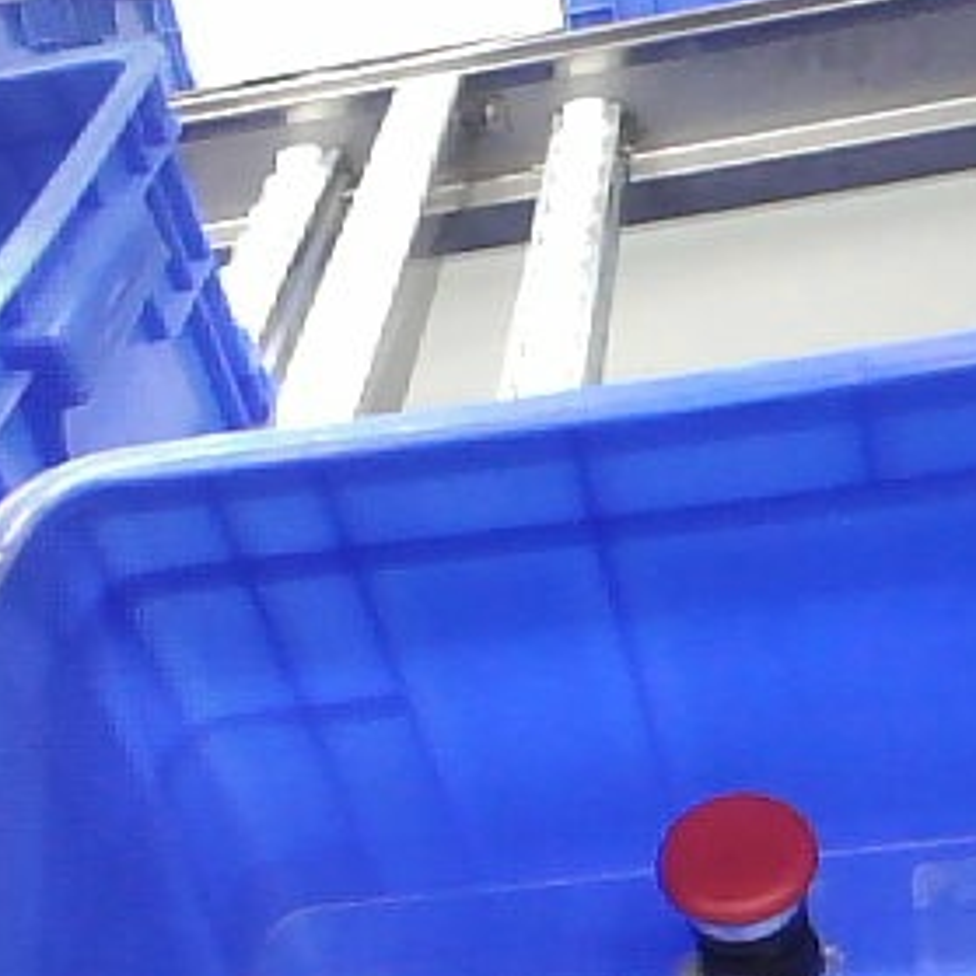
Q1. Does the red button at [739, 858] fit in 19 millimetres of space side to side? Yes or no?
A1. No.

